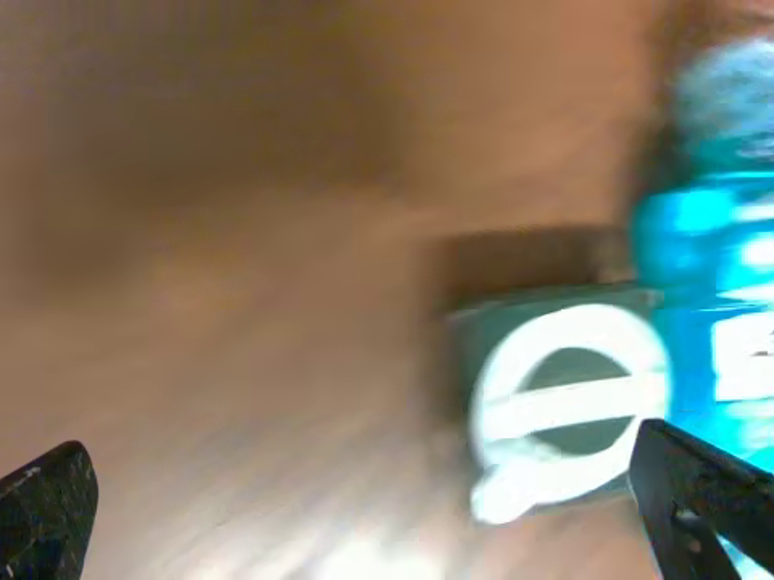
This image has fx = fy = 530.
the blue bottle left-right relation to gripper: Right
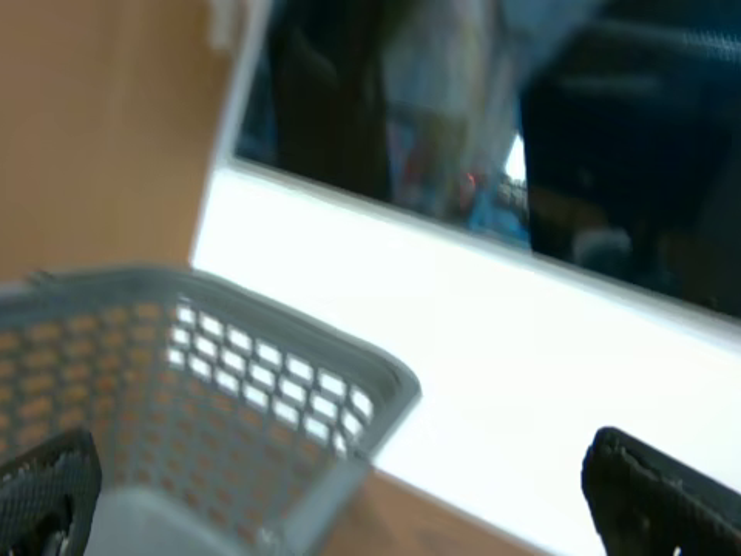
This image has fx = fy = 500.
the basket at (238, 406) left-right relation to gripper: Left
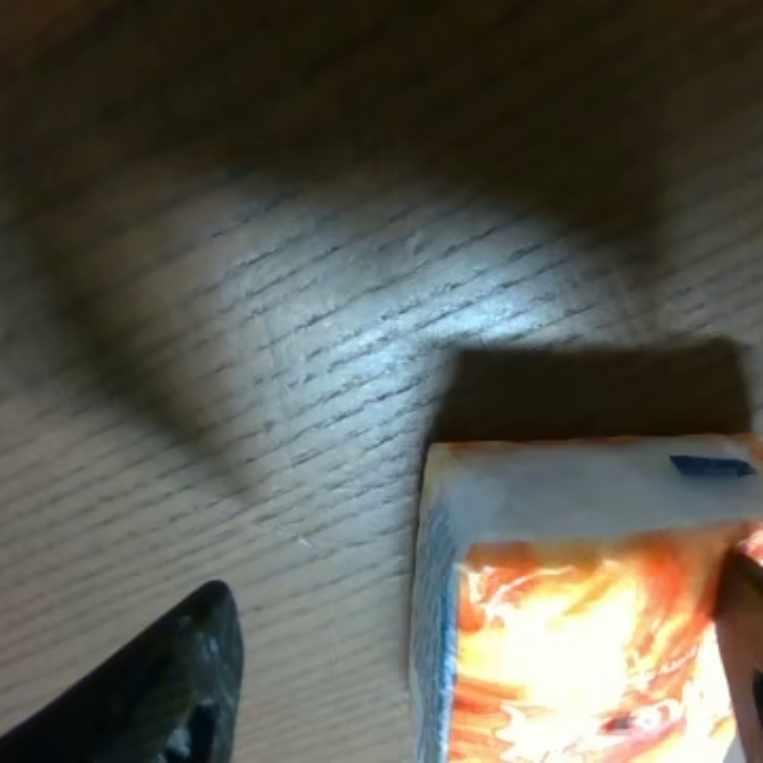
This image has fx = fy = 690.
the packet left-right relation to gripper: Right
